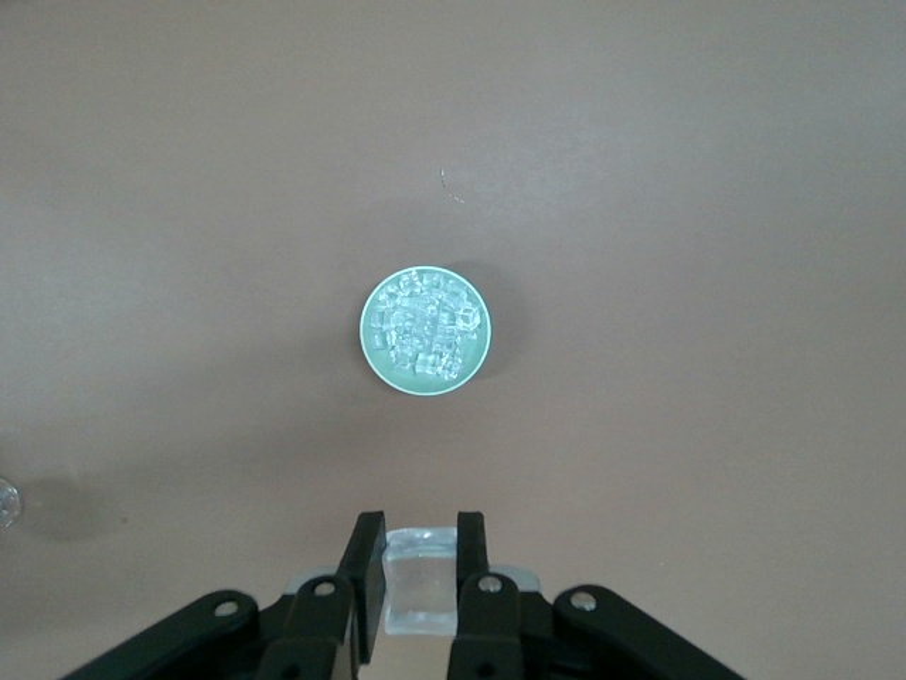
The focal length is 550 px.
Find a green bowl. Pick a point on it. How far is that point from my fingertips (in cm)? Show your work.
Where the fingertips would meet: at (420, 541), depth ≈ 16.4 cm
Green bowl: at (406, 381), depth ≈ 58.2 cm
Ahead = object depth − fingertip depth = 58.2 − 16.4 = 41.8 cm
Right of the fingertips ≈ -4.1 cm
Down from the fingertips ≈ -1.8 cm
Straight-line distance = √(ahead² + right² + down²) = √(41.8² + (-4.1)² + (-1.8)²) = 42.0 cm
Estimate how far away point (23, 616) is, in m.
0.679
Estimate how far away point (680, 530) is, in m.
0.657
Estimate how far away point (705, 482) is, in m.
0.646
